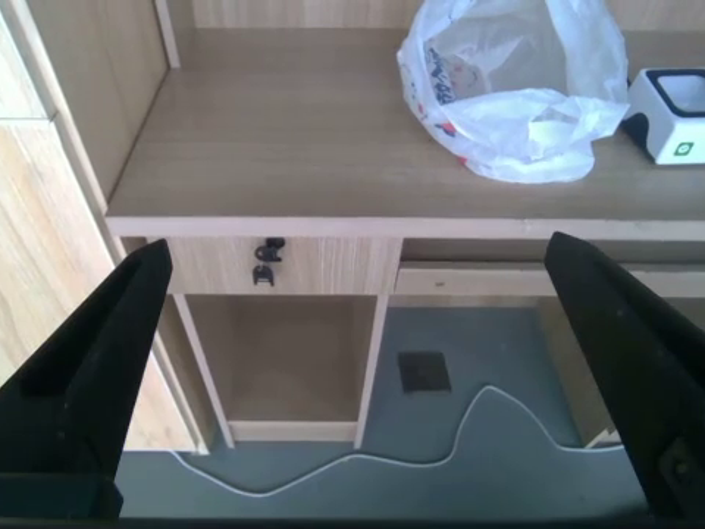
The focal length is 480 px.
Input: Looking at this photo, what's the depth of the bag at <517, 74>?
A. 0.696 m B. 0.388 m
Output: A
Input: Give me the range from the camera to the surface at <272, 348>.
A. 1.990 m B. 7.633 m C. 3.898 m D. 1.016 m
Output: D
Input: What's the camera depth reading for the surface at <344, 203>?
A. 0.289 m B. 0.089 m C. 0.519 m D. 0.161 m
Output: C
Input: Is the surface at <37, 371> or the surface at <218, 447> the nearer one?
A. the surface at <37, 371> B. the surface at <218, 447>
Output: A
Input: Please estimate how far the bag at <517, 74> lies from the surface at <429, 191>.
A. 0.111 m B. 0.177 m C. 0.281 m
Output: C
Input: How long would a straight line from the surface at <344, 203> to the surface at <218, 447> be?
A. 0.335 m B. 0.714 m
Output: B
